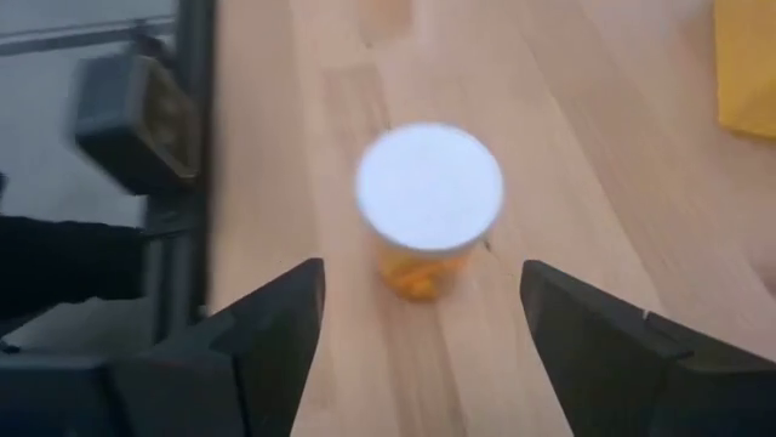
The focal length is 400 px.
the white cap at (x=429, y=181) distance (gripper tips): 1.5 in
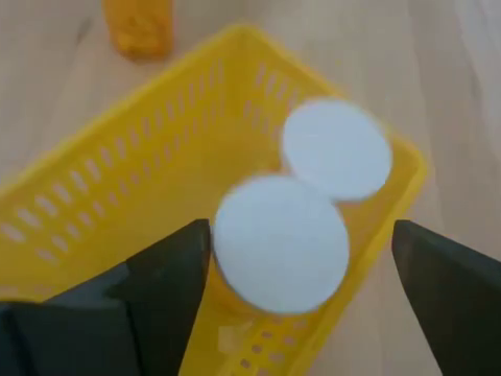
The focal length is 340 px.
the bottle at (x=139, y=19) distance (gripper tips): 6.4 in
